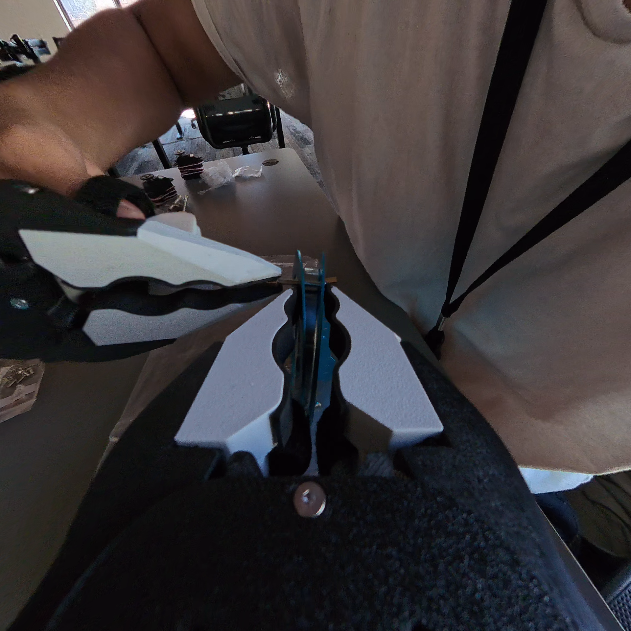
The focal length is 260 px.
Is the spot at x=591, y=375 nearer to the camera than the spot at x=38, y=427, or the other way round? spot at x=591, y=375
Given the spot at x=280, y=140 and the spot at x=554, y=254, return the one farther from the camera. spot at x=280, y=140
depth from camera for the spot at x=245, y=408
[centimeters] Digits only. 7
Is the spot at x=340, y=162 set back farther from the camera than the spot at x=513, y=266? yes
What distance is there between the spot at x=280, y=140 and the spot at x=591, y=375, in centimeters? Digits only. 276
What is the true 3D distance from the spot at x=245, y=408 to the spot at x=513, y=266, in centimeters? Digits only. 21
